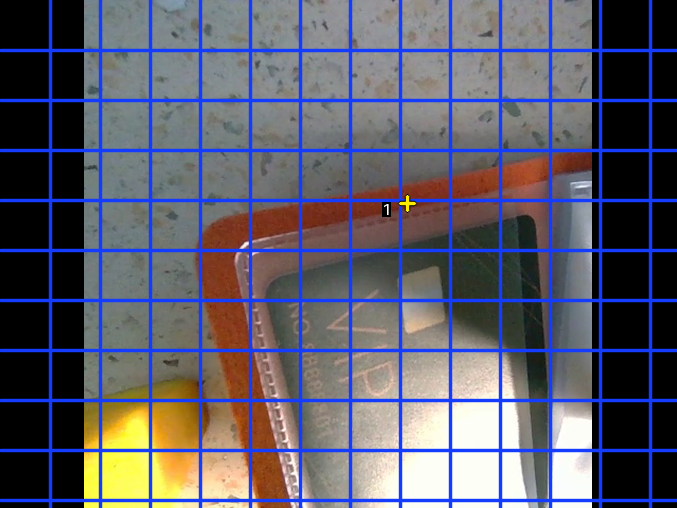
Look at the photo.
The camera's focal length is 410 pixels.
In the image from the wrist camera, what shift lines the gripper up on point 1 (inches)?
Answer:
right 0.0 in, up 1.8 in
